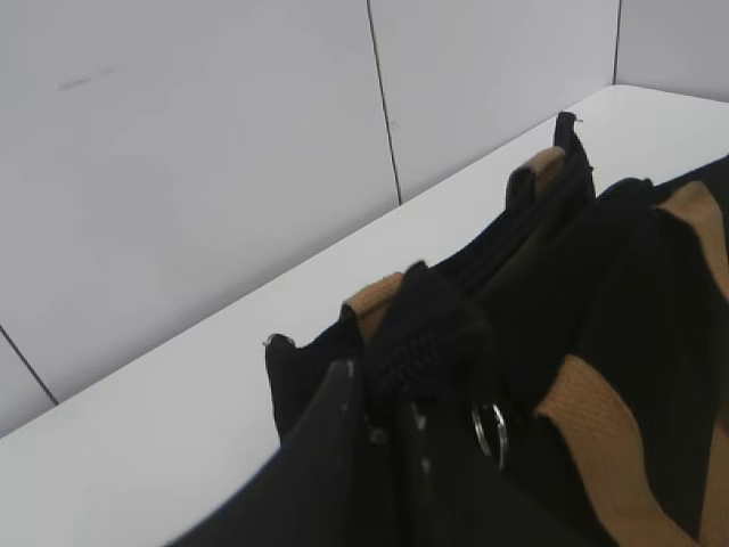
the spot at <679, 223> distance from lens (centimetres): 21.7
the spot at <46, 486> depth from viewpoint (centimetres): 38.4
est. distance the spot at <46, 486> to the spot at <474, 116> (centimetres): 52.7
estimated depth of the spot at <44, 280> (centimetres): 41.9
